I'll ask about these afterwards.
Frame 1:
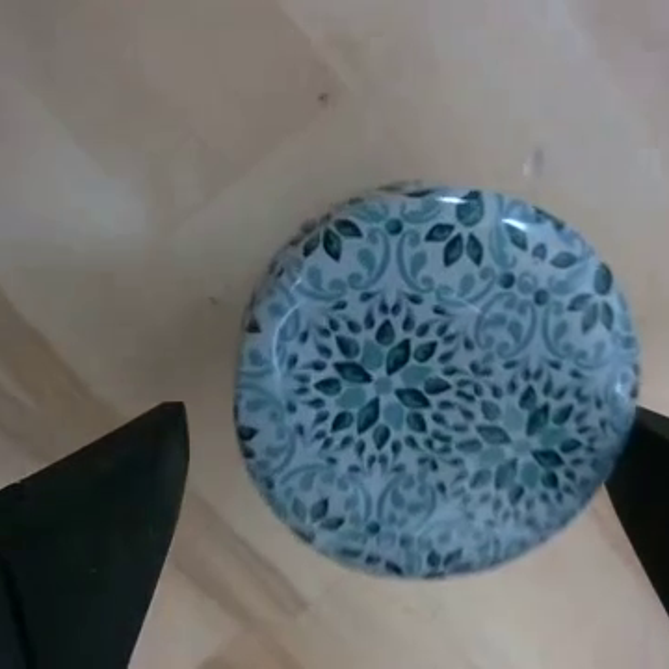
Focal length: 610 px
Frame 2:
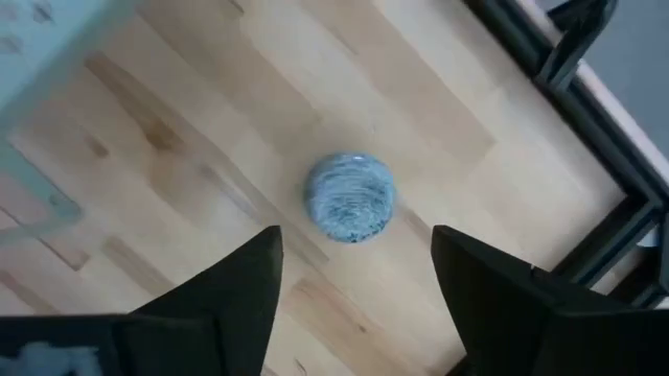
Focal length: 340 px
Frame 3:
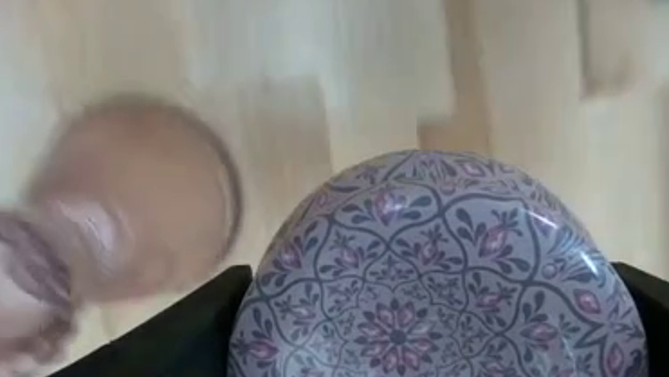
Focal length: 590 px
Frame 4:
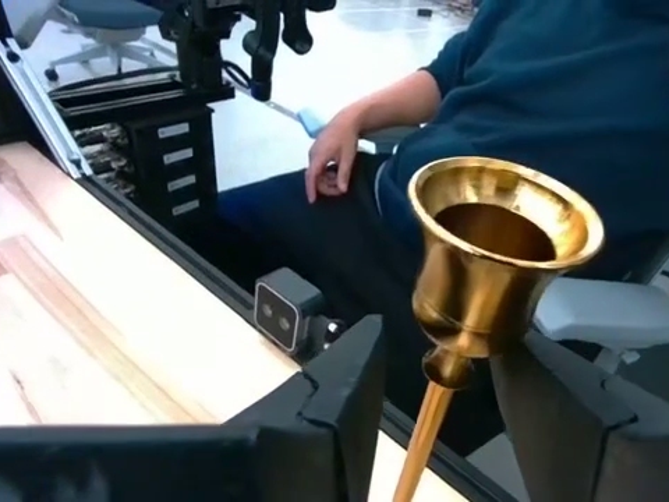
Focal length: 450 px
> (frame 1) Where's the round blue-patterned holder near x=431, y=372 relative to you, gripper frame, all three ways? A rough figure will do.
You'd move 0 centimetres right, 2 centimetres up and 2 centimetres back.
